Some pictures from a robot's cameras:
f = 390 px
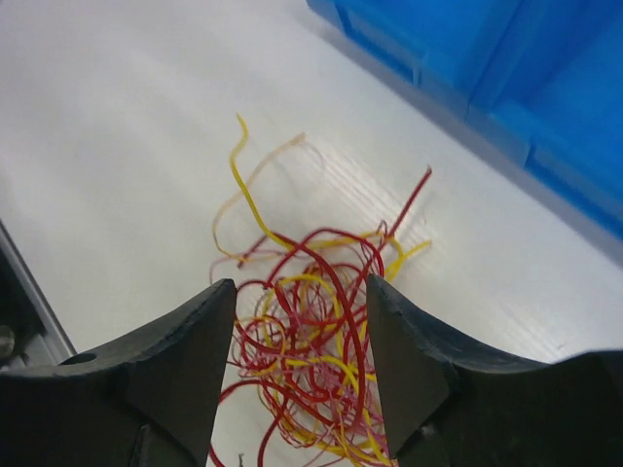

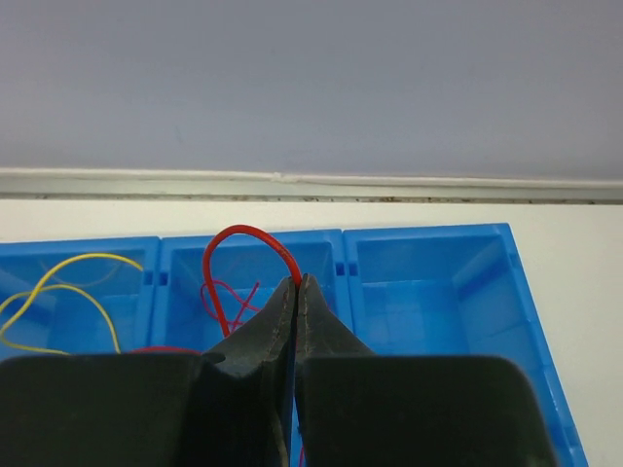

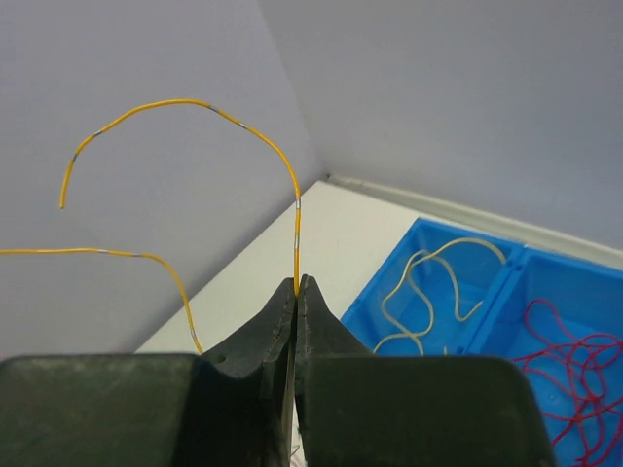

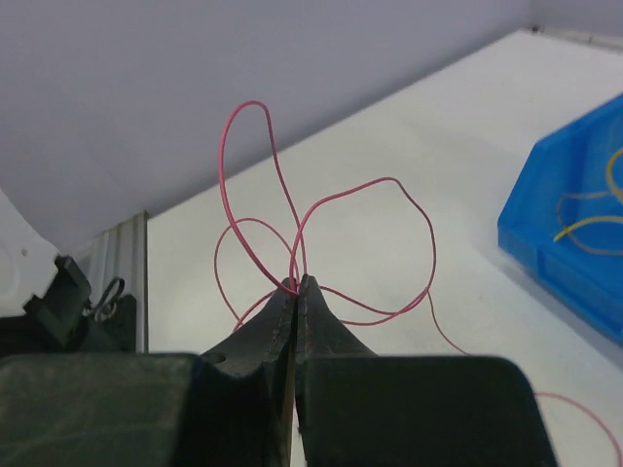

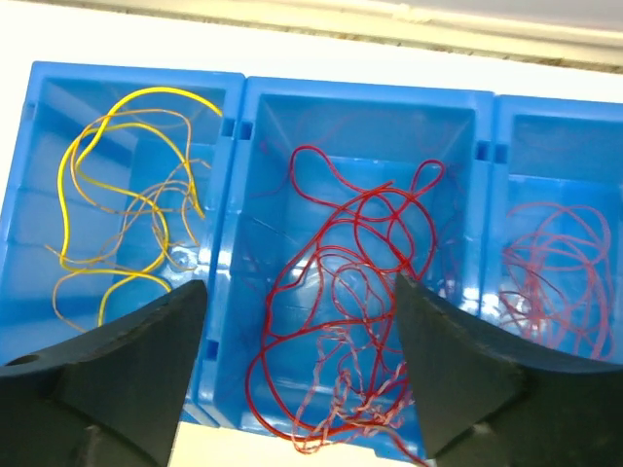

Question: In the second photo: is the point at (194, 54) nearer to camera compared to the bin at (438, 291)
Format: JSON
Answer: {"answer": true}

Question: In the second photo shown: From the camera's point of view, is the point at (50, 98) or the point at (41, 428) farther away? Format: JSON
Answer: {"answer": "point at (50, 98)"}

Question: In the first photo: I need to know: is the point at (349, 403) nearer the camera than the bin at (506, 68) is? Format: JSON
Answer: {"answer": false}

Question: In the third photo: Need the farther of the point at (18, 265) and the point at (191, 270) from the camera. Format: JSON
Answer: {"answer": "point at (191, 270)"}

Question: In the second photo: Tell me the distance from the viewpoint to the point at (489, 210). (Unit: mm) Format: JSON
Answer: {"answer_mm": 485}

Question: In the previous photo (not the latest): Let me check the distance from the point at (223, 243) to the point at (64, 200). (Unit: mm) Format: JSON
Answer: {"answer_mm": 280}

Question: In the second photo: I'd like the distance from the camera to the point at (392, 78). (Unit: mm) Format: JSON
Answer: {"answer_mm": 356}

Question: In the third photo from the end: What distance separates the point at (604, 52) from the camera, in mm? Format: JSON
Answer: {"answer_mm": 411}

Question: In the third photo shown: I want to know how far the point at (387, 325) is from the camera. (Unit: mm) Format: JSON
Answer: {"answer_mm": 563}

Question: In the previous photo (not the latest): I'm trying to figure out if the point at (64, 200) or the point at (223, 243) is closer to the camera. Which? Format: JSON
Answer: {"answer": "point at (223, 243)"}

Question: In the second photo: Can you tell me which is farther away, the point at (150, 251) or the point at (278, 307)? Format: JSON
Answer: {"answer": "point at (150, 251)"}

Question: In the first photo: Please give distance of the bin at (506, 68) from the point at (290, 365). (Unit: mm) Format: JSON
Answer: {"answer_mm": 223}

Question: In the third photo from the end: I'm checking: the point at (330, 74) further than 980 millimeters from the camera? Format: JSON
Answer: {"answer": false}

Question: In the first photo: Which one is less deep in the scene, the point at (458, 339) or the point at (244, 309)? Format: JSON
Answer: {"answer": "point at (458, 339)"}

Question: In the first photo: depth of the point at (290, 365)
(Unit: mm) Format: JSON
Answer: {"answer_mm": 267}

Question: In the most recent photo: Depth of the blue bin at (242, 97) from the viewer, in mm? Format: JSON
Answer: {"answer_mm": 241}

